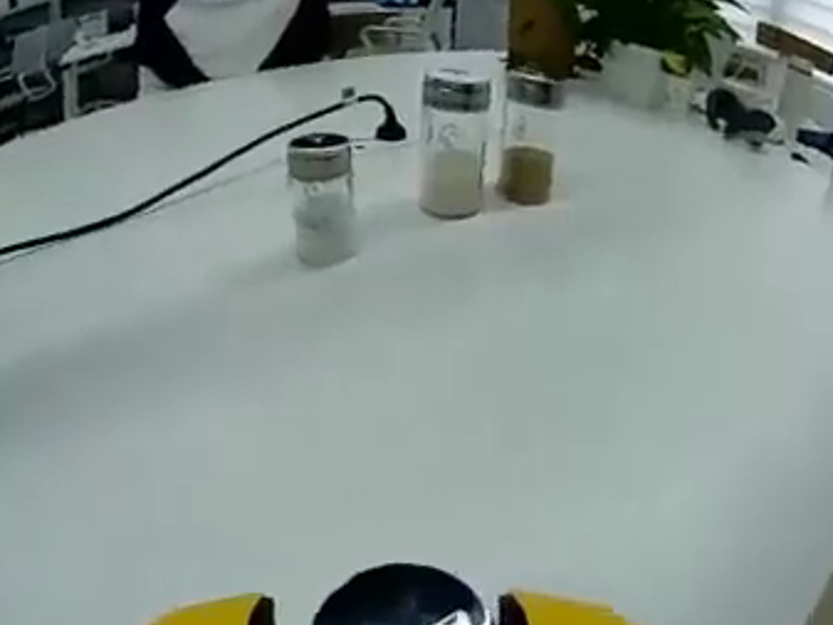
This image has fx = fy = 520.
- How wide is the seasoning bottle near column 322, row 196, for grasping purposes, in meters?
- 0.042 m or so.
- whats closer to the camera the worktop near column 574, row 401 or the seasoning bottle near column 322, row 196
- the worktop
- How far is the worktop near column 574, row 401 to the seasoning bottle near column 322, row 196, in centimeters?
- It comes to 21.3 cm.
